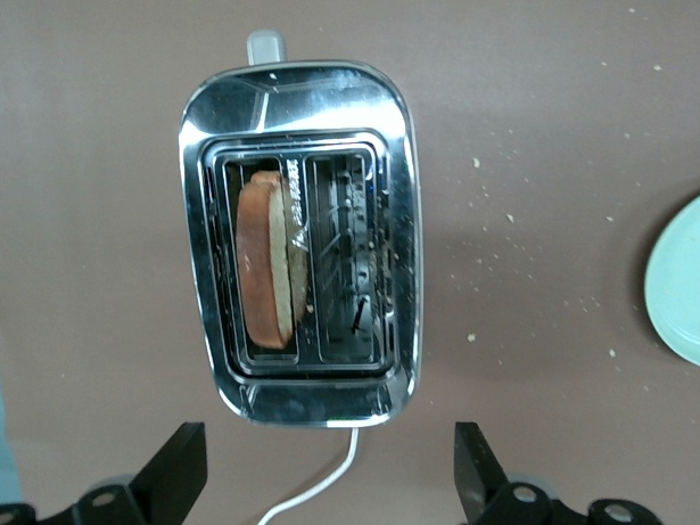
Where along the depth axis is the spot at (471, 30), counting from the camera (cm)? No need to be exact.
41
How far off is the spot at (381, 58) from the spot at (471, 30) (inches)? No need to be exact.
3
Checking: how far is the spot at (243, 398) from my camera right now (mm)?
314
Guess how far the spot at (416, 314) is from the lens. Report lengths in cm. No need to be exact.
29
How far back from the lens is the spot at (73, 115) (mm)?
463
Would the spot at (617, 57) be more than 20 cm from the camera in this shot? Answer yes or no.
Yes.
